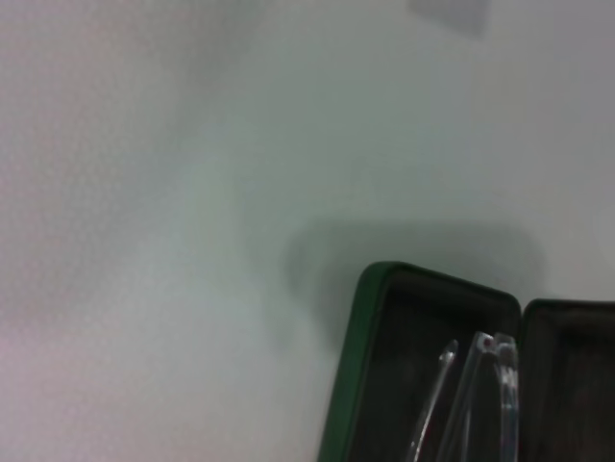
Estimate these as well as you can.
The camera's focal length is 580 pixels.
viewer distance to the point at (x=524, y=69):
26cm.
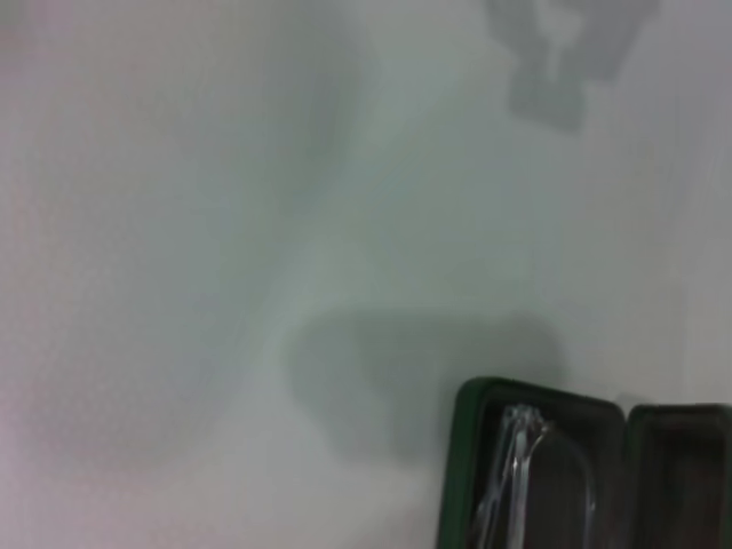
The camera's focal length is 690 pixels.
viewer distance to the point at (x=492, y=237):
28cm.
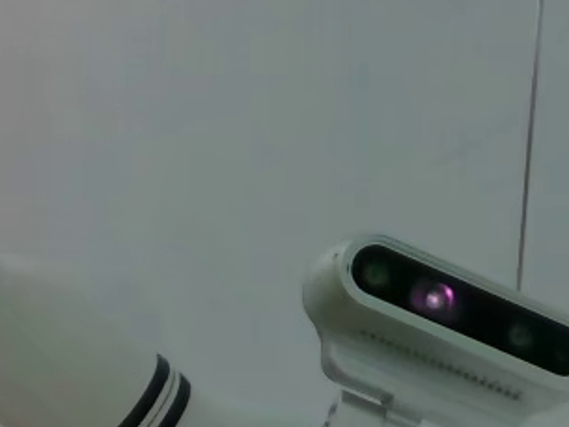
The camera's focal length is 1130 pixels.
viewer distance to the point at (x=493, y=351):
34cm.
